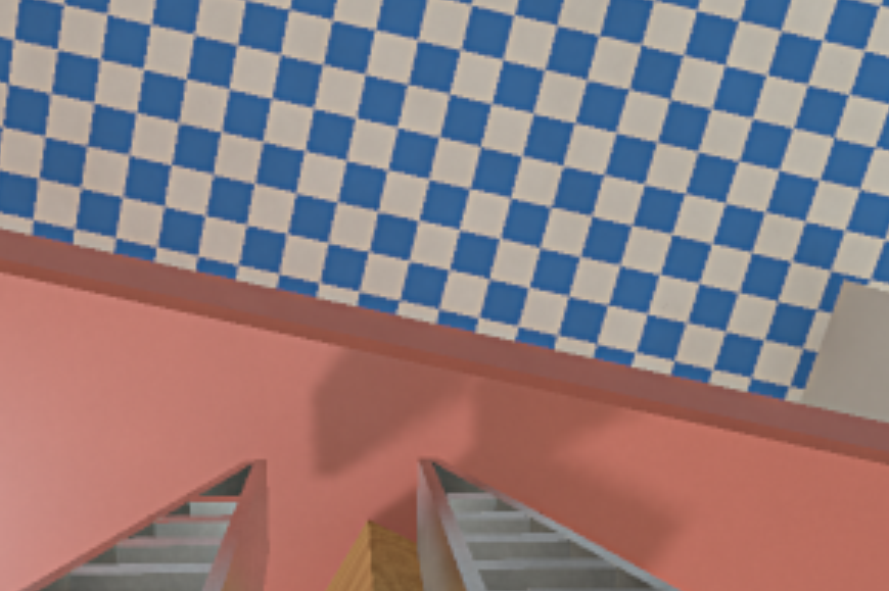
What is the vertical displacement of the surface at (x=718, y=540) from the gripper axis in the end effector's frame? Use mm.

down by 13mm

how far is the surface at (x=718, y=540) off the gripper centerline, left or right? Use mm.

right by 72mm

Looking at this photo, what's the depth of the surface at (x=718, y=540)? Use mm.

approx. 143mm

